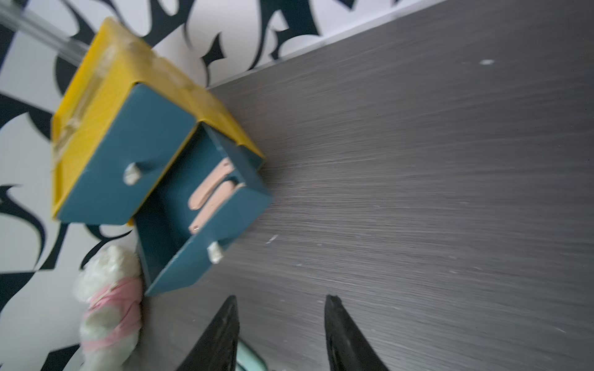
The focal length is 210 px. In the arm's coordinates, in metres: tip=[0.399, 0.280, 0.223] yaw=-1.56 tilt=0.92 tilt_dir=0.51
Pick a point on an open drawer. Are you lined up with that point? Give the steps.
Open drawer: pixel (193, 257)
Where the gripper would land if lowered vertically: (288, 305)
Error right in the image: about -0.179 m
Error up in the image: about 0.019 m
Image right, in the arm's axes = (cos(yaw), sin(yaw)) = (cos(-1.56), sin(-1.56)) = (0.011, -1.000)
Image up, in the arm's axes = (-sin(yaw), cos(yaw)) = (1.000, 0.011)
Move = error right * image right + error up * image up = -0.179 * (0.011, -1.000) + 0.019 * (1.000, 0.011) = (0.017, 0.179) m
Goal = tip + move = (0.399, 0.280) + (0.017, 0.179) = (0.416, 0.459) m
Distance to move = sqrt(0.017^2 + 0.179^2) = 0.180 m
Lined up (within 0.02 m)? 0.180 >= 0.02, so no
